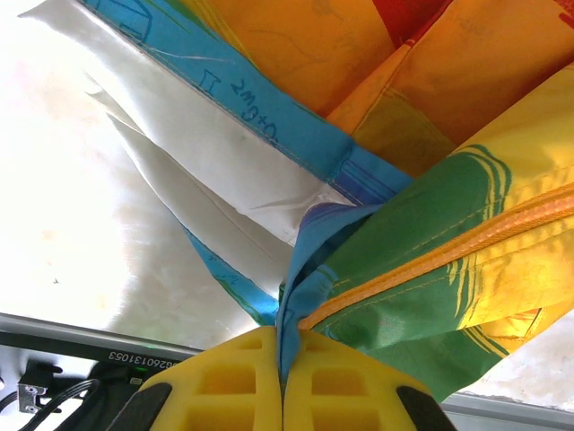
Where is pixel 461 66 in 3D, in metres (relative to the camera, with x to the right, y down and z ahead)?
(0.076, -0.064, 0.148)

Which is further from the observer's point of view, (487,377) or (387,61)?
(487,377)

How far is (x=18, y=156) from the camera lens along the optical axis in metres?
0.171

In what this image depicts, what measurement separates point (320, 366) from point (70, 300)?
0.635 feet

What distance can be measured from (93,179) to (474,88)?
184 millimetres

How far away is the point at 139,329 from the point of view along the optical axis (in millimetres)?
221

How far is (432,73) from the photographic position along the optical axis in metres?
0.149

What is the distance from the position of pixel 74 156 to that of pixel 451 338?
0.212 metres

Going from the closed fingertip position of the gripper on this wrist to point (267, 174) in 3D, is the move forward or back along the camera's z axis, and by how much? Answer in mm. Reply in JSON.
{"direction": "forward", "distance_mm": 64}

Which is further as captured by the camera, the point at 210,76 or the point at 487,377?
the point at 487,377

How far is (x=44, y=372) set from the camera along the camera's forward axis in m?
0.235

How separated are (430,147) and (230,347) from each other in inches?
5.06

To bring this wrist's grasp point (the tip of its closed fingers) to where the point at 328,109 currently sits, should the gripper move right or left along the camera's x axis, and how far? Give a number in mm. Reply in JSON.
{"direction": "right", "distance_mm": 21}

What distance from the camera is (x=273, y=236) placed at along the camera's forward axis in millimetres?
177

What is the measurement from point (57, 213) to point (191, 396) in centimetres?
16.5

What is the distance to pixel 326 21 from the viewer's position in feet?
0.475

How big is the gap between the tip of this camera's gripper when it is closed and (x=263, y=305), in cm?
9.3

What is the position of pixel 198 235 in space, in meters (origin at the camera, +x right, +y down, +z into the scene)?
(-0.041, 0.009, 0.176)

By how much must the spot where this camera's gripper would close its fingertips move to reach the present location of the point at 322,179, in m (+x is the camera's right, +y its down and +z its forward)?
(0.018, -0.052, 0.067)

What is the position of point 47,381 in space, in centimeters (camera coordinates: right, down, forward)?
(-16.0, 11.1, 23.9)

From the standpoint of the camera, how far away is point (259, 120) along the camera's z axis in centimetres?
15.2

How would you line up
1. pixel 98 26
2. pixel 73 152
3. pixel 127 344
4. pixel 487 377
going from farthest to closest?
pixel 487 377 > pixel 127 344 > pixel 73 152 > pixel 98 26

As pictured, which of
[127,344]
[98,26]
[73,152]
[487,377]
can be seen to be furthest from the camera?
[487,377]

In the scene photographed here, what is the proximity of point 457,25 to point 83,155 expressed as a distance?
17.8 cm

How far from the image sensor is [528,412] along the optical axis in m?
0.272

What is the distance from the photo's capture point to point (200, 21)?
0.142m

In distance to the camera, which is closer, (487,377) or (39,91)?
(39,91)
